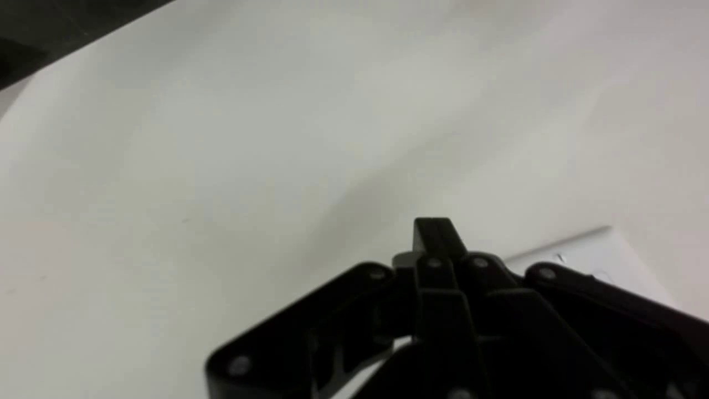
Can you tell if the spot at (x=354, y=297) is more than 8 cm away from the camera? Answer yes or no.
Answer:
Yes.
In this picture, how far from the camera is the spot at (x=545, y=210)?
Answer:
25.5 cm.
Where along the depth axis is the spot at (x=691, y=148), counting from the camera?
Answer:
24.2 cm.
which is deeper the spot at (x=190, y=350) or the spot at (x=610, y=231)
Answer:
The spot at (x=190, y=350).
